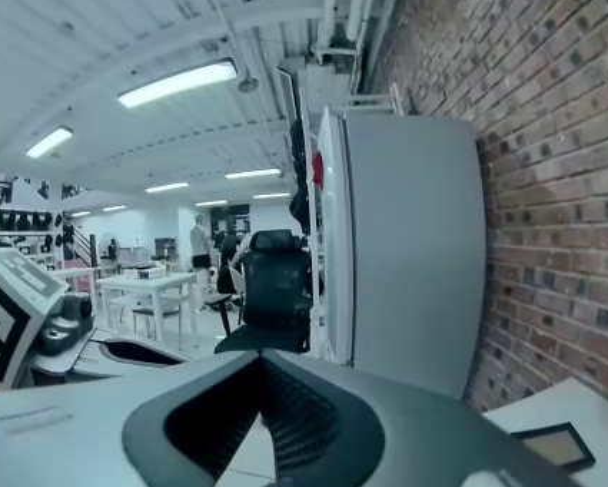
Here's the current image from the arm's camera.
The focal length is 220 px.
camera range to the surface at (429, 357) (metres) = 0.66
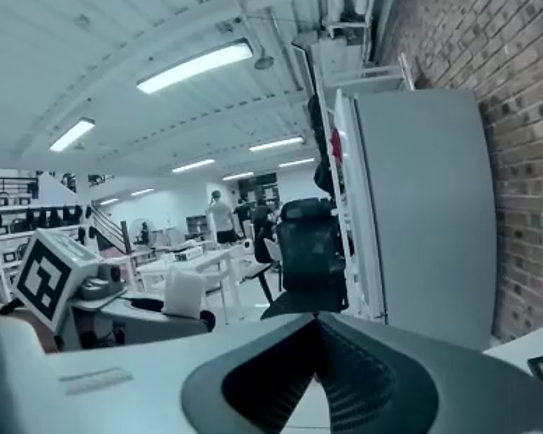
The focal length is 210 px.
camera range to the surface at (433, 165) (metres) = 0.56
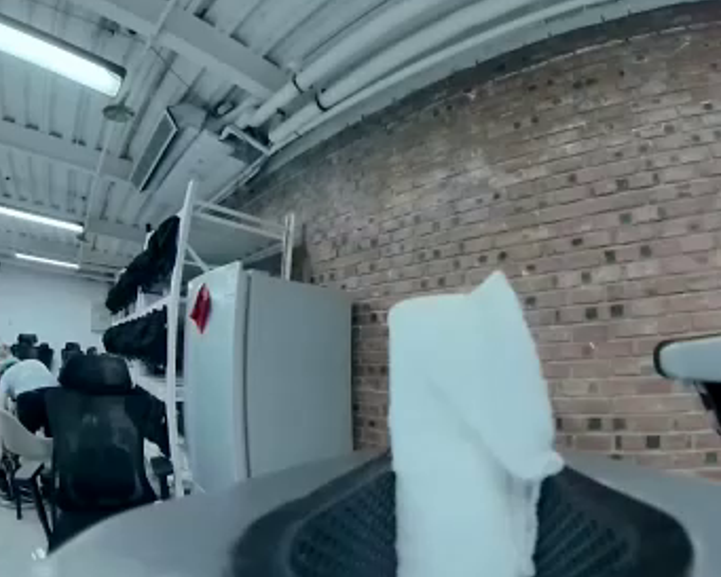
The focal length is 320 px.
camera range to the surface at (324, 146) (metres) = 1.89
